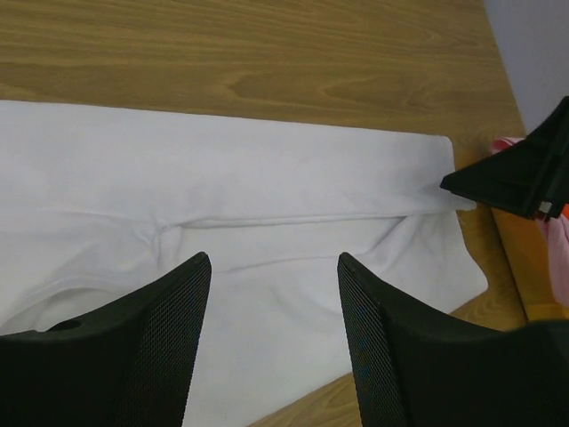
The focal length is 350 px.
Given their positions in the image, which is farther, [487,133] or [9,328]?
[487,133]

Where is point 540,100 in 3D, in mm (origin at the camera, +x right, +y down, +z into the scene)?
(448, -208, 609)

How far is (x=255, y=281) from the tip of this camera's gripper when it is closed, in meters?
0.121

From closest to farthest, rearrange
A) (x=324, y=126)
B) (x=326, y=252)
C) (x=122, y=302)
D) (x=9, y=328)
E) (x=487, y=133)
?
(x=122, y=302), (x=9, y=328), (x=326, y=252), (x=324, y=126), (x=487, y=133)

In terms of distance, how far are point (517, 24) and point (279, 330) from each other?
2.301 ft

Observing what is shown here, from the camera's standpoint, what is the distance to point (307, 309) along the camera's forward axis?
0.281m

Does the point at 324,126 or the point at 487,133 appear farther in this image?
the point at 487,133

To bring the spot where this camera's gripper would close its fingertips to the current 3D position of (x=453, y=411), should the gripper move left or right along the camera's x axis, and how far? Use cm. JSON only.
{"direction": "right", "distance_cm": 3.2}

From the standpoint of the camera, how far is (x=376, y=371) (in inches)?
3.41

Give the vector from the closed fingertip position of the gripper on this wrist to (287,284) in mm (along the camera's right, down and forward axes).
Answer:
(7, 34, 128)

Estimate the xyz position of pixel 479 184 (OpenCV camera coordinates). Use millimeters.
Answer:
(182, -31, 325)

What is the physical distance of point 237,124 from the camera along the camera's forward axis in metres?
0.288

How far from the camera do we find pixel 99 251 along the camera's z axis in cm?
22.1

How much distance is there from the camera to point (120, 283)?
8.78 inches

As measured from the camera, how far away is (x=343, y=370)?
0.959 ft

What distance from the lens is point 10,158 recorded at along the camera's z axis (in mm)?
206

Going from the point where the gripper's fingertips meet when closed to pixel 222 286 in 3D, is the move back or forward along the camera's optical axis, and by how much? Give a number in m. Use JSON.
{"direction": "forward", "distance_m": 0.103}

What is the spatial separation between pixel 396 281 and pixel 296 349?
0.453 feet

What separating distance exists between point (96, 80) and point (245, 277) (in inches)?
6.93

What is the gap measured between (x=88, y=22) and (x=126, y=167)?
0.112m

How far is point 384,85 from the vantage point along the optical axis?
0.415m

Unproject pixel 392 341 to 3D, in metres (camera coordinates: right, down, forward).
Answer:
(0.022, 0.026, 0.073)

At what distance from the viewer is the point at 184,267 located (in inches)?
4.91

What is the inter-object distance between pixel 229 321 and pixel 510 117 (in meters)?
0.583

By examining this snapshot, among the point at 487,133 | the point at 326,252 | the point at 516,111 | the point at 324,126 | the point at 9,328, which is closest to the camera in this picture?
the point at 9,328

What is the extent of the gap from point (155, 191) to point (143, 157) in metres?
0.026
